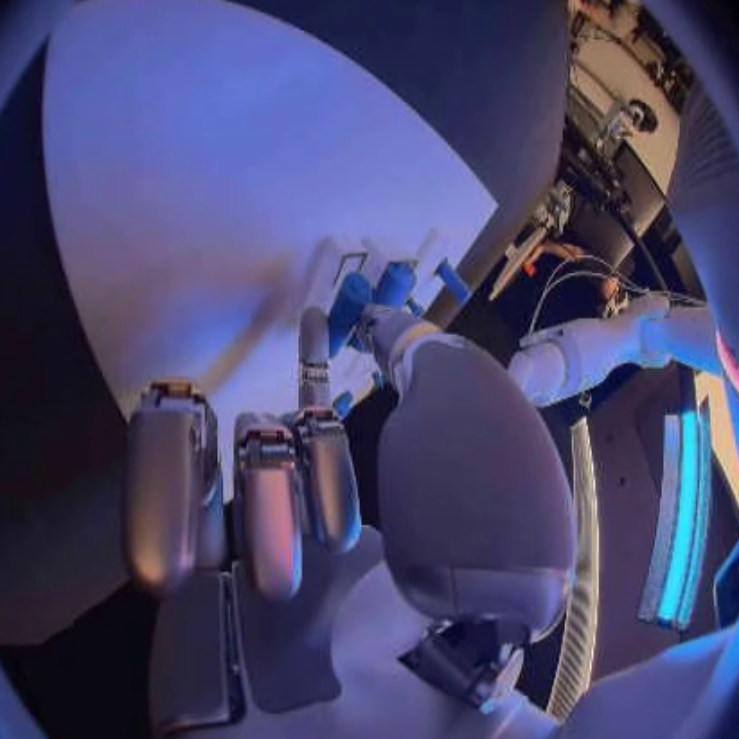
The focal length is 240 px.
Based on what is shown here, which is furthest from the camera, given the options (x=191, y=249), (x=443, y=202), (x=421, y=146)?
(x=443, y=202)

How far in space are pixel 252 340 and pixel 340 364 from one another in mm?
136

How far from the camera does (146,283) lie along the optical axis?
0.200ft

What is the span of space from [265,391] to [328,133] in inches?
5.88

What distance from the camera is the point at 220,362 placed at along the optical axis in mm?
119

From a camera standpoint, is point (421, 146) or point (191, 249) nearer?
point (191, 249)

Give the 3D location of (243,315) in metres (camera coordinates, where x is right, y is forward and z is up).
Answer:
(-0.064, 0.112, 0.023)

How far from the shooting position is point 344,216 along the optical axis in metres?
0.117

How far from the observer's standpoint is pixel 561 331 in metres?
0.392

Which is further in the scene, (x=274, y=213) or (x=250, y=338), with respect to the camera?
(x=250, y=338)

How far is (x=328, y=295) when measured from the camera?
0.137m

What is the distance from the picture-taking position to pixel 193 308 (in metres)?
0.085

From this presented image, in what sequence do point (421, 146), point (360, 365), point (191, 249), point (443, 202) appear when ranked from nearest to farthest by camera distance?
point (191, 249) < point (421, 146) < point (443, 202) < point (360, 365)

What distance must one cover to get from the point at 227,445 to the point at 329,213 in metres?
0.171

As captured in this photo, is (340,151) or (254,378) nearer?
(340,151)

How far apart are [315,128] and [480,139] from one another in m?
0.151

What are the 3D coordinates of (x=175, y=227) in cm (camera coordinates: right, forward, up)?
(-6.3, 5.9, 3.9)

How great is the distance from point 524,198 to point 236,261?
1.655ft

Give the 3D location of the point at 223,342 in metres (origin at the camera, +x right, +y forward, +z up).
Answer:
(-0.076, 0.112, 0.012)

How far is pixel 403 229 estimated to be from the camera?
164 mm

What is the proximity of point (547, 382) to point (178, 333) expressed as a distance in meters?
0.501

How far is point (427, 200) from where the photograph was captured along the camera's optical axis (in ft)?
0.520

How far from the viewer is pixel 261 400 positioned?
18.3cm
